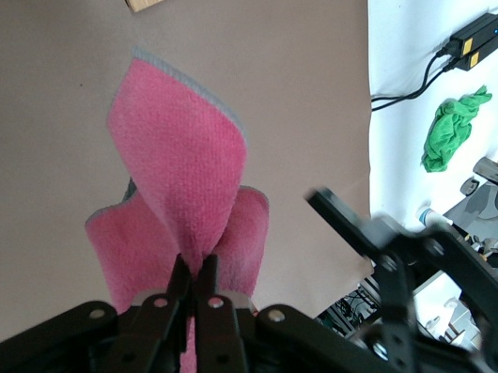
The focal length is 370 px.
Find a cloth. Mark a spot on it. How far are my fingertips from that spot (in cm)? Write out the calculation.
Where the fingertips would meet: at (197, 289), depth ≈ 16.4 cm
Cloth: at (452, 128), depth ≈ 87.6 cm
Ahead = object depth − fingertip depth = 87.6 − 16.4 = 71.2 cm
Right of the fingertips ≈ 57.4 cm
Down from the fingertips ≈ -11.9 cm
Total distance = √(ahead² + right² + down²) = √(71.2² + 57.4² + (-11.9)²) = 92.2 cm
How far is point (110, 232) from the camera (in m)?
0.181
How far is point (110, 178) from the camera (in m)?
0.506
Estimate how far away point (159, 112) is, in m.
0.148
